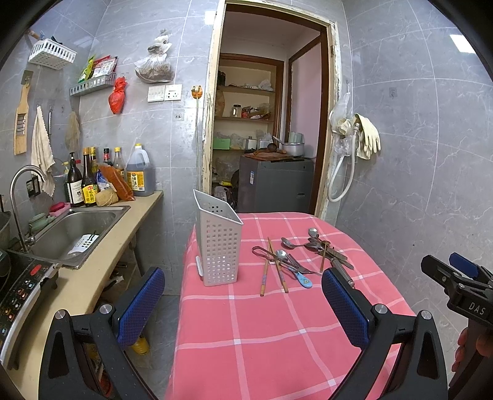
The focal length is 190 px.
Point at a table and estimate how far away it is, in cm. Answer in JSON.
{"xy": [246, 338], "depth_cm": 23.8}
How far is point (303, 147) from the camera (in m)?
1.489
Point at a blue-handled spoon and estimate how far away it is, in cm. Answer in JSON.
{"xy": [303, 281], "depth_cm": 36.3}
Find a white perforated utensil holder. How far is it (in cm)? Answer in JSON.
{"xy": [219, 243], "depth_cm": 32.5}
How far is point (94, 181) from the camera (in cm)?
64.3
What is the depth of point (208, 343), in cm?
22.7
